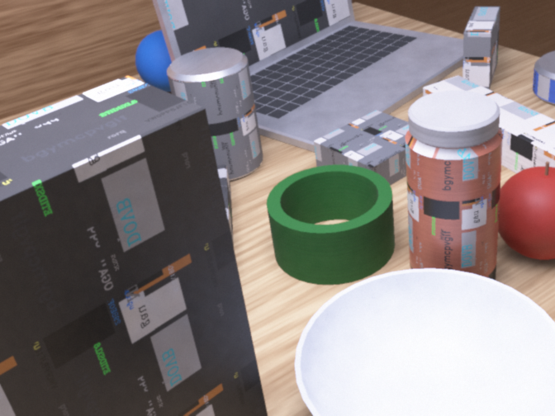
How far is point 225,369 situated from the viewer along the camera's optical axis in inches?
13.89

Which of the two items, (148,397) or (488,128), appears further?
(488,128)

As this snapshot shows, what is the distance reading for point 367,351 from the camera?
1.475 feet

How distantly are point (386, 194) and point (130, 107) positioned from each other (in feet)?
0.911

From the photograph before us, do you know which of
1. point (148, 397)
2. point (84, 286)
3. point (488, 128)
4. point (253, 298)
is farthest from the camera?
point (253, 298)

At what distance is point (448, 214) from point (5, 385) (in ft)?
0.926

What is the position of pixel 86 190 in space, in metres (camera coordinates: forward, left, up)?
(0.267, 0.071, 0.007)

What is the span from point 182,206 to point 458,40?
2.191 ft

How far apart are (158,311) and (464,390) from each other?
8.21 inches

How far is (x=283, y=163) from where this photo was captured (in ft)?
2.271

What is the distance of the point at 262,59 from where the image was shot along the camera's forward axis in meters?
0.878

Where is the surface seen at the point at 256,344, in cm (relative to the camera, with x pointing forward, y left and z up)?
(48.5, 1.4, -9.4)

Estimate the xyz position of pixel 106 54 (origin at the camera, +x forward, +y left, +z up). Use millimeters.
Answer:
(1115, 267, 239)

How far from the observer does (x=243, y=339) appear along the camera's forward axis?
354mm

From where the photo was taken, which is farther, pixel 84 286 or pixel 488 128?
pixel 488 128

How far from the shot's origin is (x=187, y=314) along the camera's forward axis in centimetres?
32.3

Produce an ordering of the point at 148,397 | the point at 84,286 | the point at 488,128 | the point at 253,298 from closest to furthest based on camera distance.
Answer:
1. the point at 84,286
2. the point at 148,397
3. the point at 488,128
4. the point at 253,298

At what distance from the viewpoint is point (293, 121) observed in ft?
2.429

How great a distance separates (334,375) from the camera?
1.408 feet

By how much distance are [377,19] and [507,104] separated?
0.408 meters

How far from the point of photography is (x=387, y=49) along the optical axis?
87.8 centimetres

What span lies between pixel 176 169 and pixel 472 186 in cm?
21.8

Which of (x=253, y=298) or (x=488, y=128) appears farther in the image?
(x=253, y=298)
